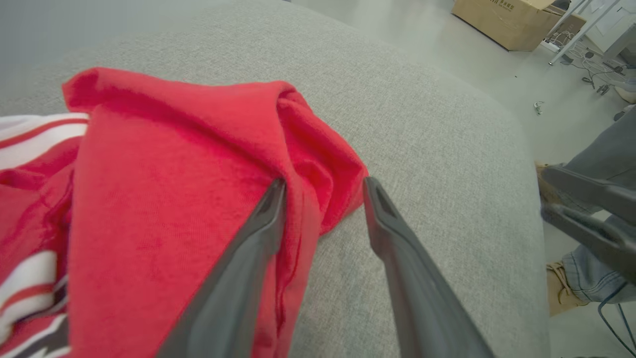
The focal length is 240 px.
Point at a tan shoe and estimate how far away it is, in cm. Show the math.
Pixel: (564, 301)
Edges: (553, 263), (568, 309)
Apparent span = √((568 - 553)² + (309 - 263)²) = 48 px
Physical span ≈ 9.7 cm
Distance from the camera = focal length × physical span / apparent span = 240 × 9.7 / 48 = 48.5 cm
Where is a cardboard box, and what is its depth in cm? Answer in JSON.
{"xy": [515, 21], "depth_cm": 152.7}
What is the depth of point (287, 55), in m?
0.266
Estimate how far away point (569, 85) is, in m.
1.498
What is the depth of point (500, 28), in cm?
161.4
